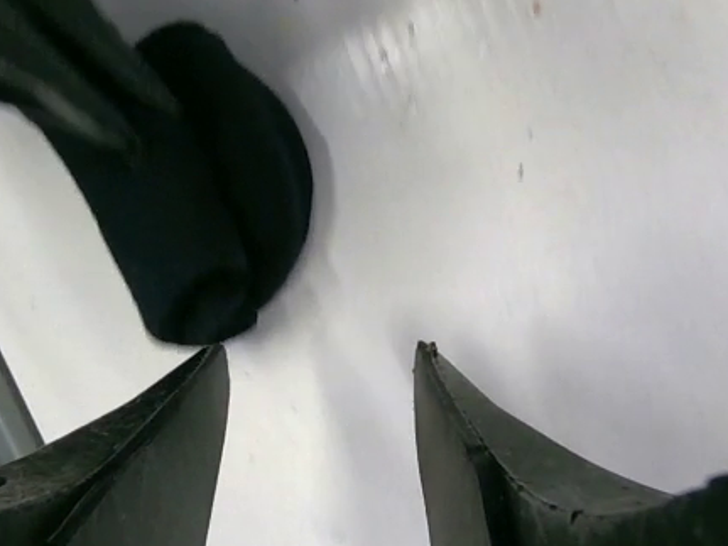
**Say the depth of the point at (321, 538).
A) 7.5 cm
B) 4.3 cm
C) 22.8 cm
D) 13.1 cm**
C) 22.8 cm

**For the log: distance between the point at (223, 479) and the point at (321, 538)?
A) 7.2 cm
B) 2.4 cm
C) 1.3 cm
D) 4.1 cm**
D) 4.1 cm

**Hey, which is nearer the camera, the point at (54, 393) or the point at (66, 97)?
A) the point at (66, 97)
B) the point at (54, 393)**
A) the point at (66, 97)

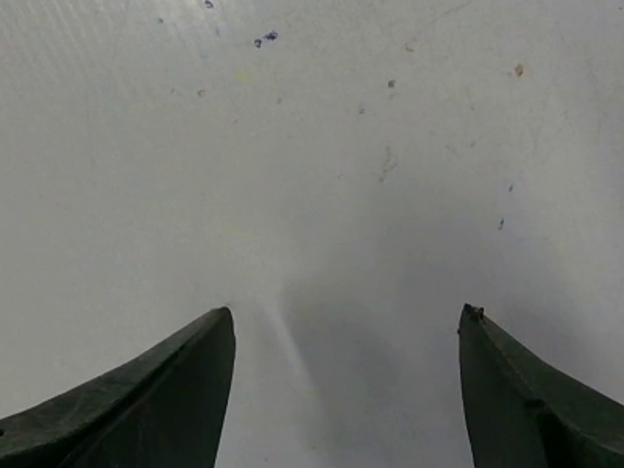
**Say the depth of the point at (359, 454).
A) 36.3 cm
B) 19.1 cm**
B) 19.1 cm

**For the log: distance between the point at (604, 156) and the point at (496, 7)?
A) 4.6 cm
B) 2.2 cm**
A) 4.6 cm

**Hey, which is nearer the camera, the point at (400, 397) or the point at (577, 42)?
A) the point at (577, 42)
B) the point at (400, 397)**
A) the point at (577, 42)

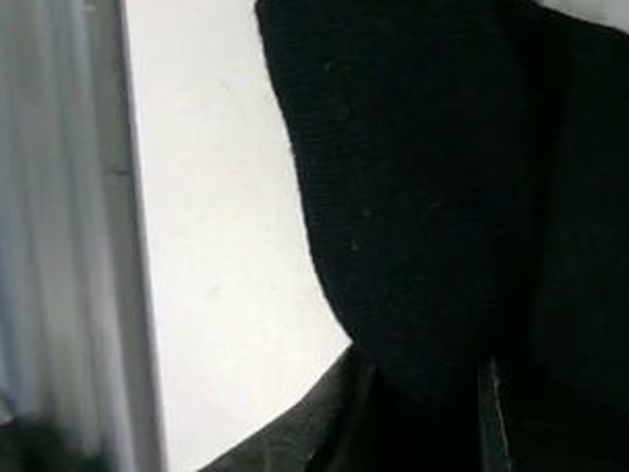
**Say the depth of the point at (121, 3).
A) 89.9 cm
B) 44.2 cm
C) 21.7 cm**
C) 21.7 cm

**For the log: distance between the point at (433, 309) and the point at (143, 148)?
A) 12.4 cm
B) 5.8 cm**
A) 12.4 cm

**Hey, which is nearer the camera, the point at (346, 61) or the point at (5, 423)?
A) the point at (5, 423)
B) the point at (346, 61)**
B) the point at (346, 61)

